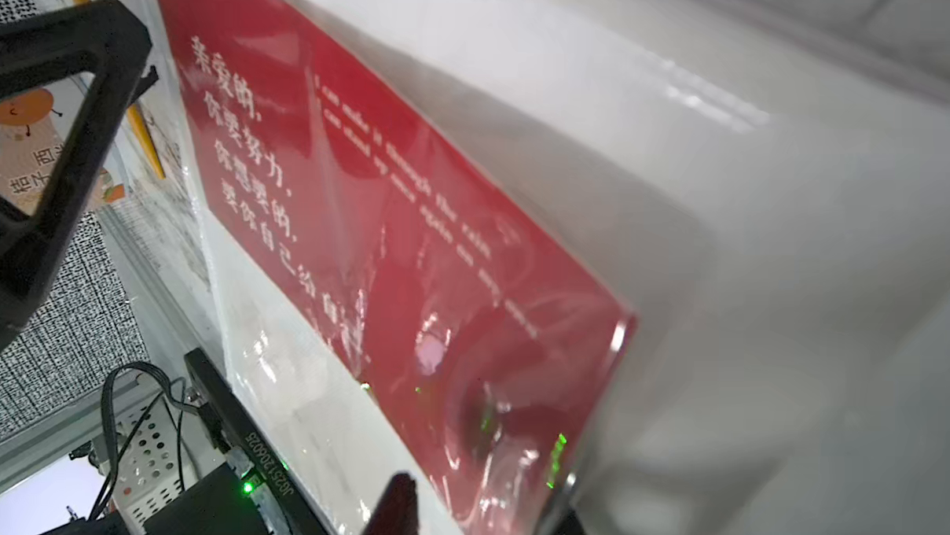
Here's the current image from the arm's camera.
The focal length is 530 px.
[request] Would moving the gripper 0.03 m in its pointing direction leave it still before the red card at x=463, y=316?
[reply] no
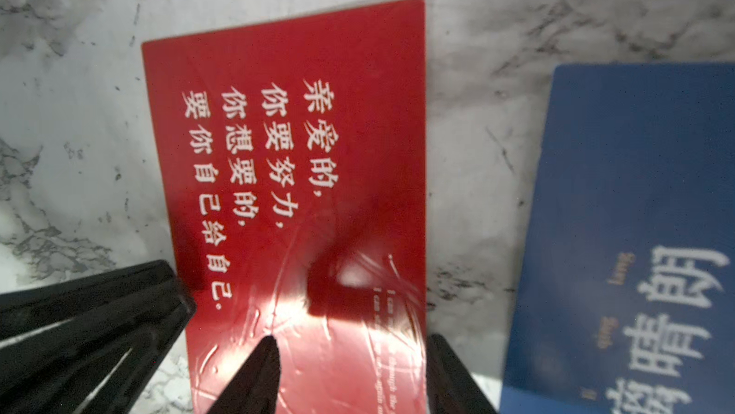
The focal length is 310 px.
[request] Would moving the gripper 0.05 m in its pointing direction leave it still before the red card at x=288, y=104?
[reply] no
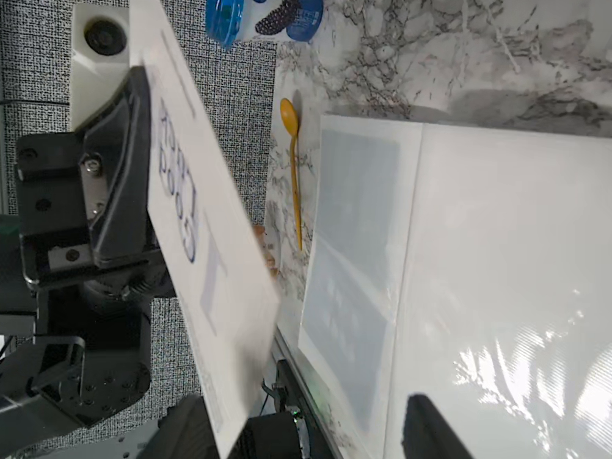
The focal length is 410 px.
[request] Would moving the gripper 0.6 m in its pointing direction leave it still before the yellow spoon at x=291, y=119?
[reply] no
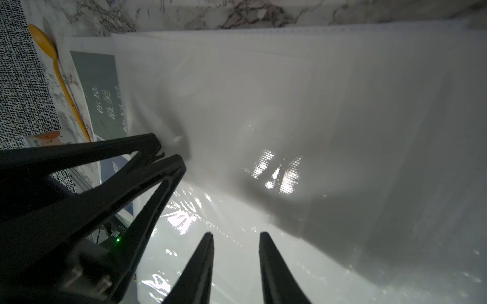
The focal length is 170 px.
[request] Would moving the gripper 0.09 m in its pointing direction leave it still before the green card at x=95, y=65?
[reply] yes
